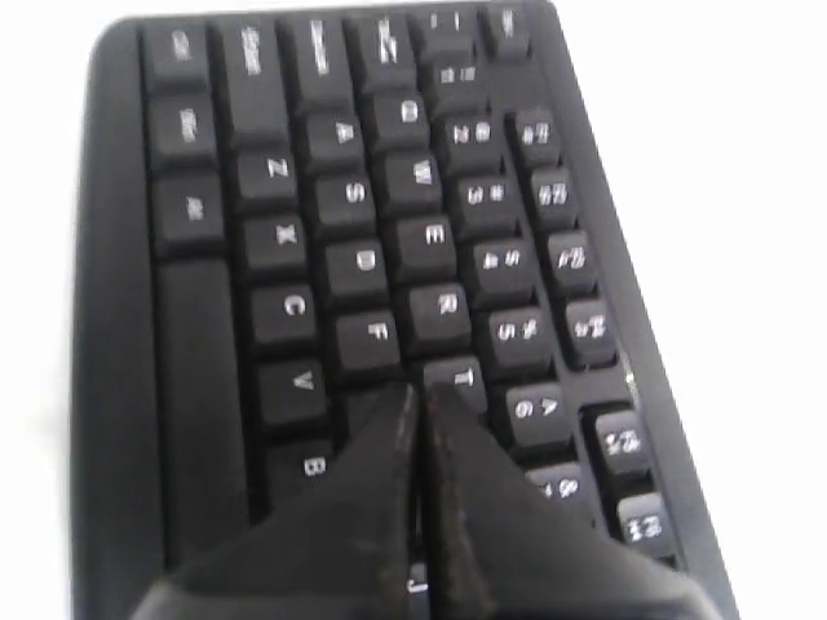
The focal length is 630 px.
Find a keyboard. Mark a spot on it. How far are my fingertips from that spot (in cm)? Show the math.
Where the fingertips would meet: pixel (421, 462), depth ≈ 12.0 cm
Keyboard: pixel (340, 203), depth ≈ 16.5 cm
Ahead = object depth - fingertip depth = 16.5 - 12.0 = 4.5 cm
Right of the fingertips ≈ -2.0 cm
Down from the fingertips ≈ -5.5 cm
Straight-line distance = sqrt(ahead^2 + right^2 + down^2) = sqrt(4.5^2 + (-2.0)^2 + (-5.5)^2) = 7.4 cm
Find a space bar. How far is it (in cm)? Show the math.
Pixel: (204, 477)
Edge pixels: (161, 414), (239, 410)
Apparent size = sqrt((239 - 161)^2 + (414 - 410)^2) = 78 px
Actual size ≈ 1.7 cm
Depth = focal length * actual size / apparent size = 630 * 1.7 / 78 = 13.7 cm
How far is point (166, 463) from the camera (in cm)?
14.1
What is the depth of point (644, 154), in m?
0.21
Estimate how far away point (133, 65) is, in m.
0.17
